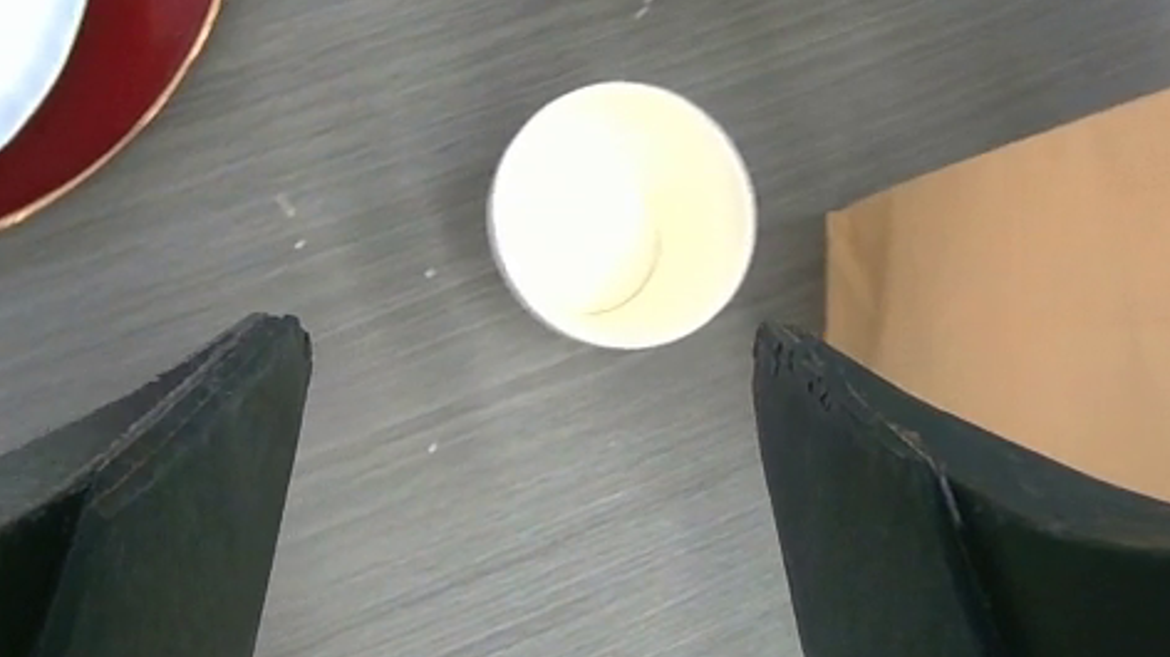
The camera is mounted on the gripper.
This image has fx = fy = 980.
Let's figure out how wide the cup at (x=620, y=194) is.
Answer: about 8.9 cm
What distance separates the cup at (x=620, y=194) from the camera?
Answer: about 40.6 cm
